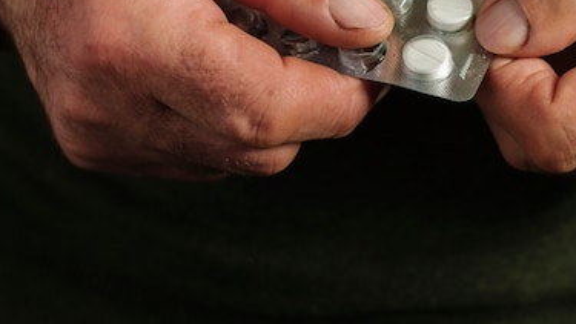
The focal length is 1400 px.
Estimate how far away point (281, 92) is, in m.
0.36
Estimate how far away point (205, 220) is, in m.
0.46
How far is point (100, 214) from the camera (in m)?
0.48
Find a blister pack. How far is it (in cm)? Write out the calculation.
Location: (406, 49)
Opposite edges: (228, 16), (489, 56)
Span in the image = √((489 − 228)² + (56 − 16)²) = 264 px
Physical span ≈ 7.2 cm
Distance from the camera = focal length × physical span ÷ span in the image = 1400 × 7.2 ÷ 264 = 38.2 cm
